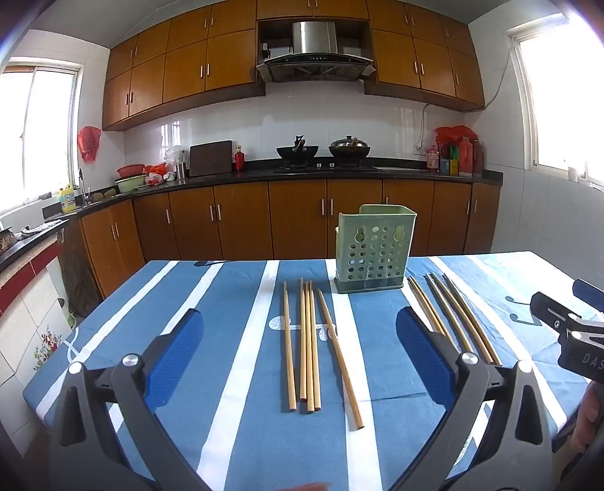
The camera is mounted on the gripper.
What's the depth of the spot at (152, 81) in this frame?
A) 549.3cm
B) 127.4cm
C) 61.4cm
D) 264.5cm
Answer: B
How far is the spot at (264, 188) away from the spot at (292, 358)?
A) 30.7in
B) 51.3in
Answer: B
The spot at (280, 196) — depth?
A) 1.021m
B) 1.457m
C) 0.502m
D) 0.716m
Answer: B
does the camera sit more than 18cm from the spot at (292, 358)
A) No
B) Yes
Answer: B
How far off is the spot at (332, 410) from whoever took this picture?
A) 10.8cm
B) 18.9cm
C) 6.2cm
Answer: B
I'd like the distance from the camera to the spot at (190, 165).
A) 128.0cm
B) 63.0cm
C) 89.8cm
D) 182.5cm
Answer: D
